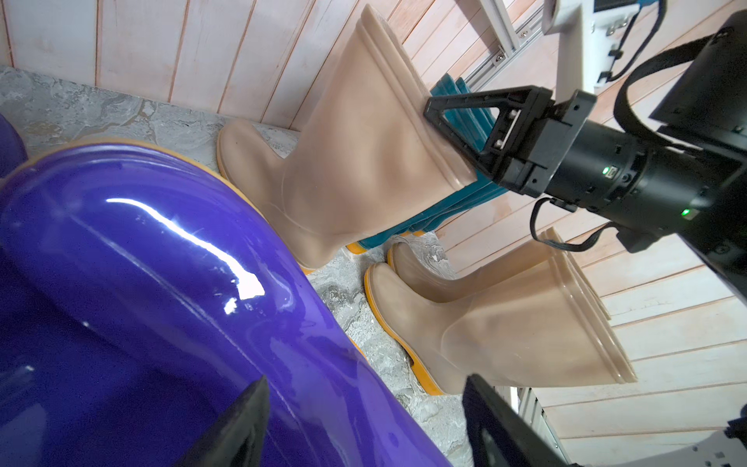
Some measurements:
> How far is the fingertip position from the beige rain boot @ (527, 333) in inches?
12.7 inches
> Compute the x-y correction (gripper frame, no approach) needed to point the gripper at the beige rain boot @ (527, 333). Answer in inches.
right by 8.1 inches, down by 6.5 inches
